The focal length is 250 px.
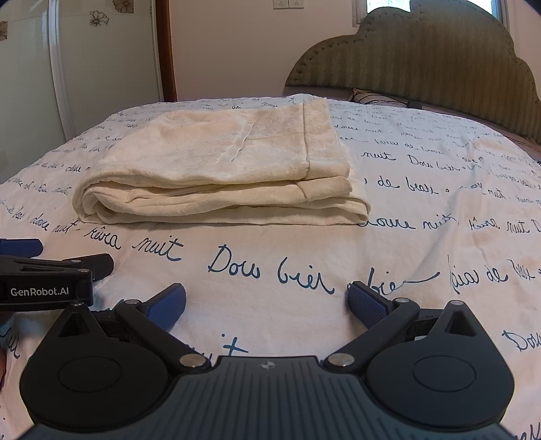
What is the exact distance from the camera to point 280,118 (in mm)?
283

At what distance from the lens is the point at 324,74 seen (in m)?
1.164

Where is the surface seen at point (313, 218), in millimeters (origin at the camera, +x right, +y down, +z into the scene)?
(34, -7, 187)

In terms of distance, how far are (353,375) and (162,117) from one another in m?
0.356

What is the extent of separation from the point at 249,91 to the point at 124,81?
0.725 m

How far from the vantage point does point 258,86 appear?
131.3 cm

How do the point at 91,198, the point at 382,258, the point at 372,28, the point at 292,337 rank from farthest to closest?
the point at 372,28
the point at 91,198
the point at 382,258
the point at 292,337

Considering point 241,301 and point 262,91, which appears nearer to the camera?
point 241,301

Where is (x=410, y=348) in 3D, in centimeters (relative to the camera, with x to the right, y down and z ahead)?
(3.8, 3.3, 5.5)

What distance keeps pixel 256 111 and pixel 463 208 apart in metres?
0.277

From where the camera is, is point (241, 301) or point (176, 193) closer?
point (241, 301)

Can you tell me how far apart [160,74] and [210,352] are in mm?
1681

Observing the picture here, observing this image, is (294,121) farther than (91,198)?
Yes

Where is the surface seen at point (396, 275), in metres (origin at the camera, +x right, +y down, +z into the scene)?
(0.081, 0.030, 0.144)

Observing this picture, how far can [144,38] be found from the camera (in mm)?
1020

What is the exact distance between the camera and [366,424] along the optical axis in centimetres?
3.6

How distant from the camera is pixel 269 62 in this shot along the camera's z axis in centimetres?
121.1

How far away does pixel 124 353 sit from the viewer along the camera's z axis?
0.173 ft

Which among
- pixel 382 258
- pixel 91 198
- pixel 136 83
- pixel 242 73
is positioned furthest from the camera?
pixel 242 73

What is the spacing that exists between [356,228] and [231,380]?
0.153m

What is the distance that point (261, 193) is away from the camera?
0.179 m

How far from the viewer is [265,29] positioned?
1089mm

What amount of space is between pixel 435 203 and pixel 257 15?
1450 mm
